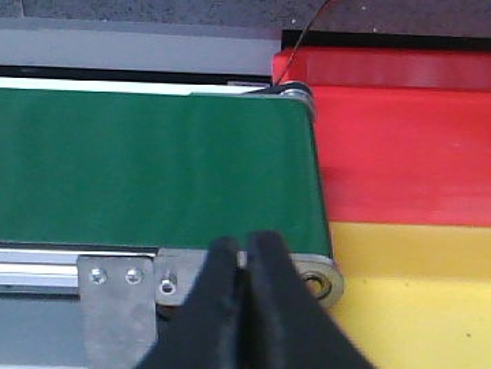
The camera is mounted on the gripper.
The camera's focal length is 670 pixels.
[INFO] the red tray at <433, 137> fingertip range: 43.4 cm
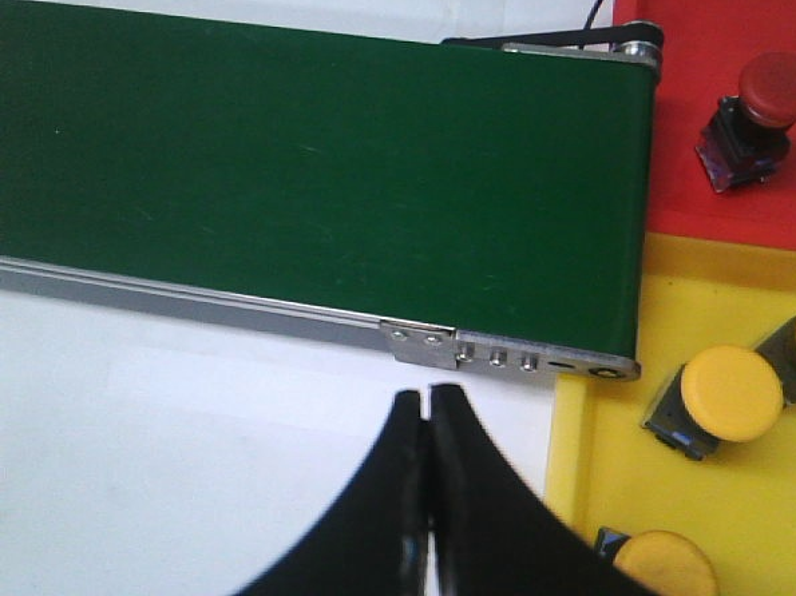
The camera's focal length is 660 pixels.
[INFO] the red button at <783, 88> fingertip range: 27.7 cm
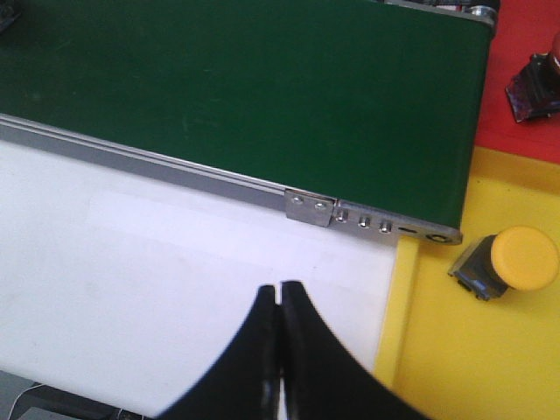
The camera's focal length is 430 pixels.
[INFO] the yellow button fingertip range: 19.5 cm
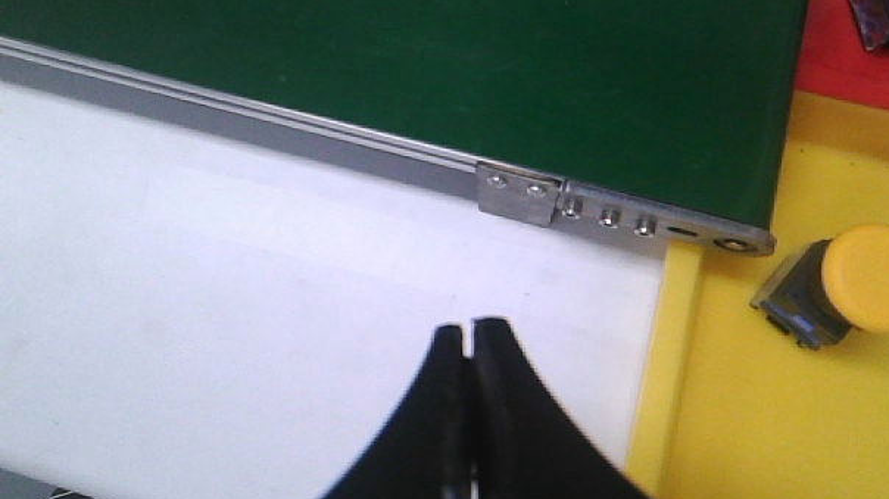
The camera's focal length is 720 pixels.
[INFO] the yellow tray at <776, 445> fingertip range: 24.1 cm
